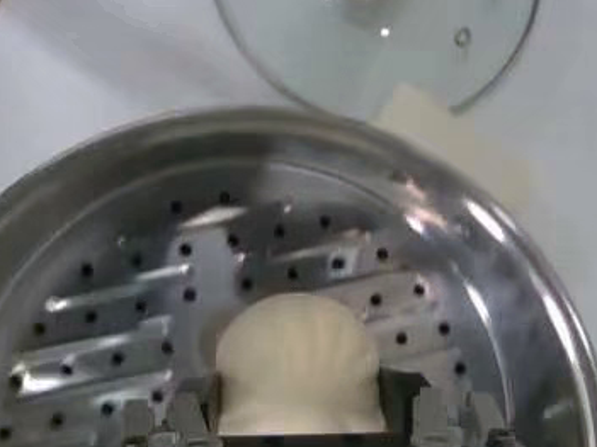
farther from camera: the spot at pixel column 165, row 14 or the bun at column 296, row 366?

My answer is the spot at pixel column 165, row 14.

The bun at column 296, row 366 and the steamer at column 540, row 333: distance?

Around 114 millimeters, point to point.

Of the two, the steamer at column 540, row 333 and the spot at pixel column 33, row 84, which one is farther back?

The farther one is the spot at pixel column 33, row 84.

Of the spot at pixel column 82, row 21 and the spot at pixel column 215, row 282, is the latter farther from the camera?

No

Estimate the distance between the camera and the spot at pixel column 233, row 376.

The spot at pixel column 233, row 376 sits about 222 millimeters away.

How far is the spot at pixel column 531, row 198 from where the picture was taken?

480 millimeters, roughly.

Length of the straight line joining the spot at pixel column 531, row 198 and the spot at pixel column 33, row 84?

410 millimeters or so.

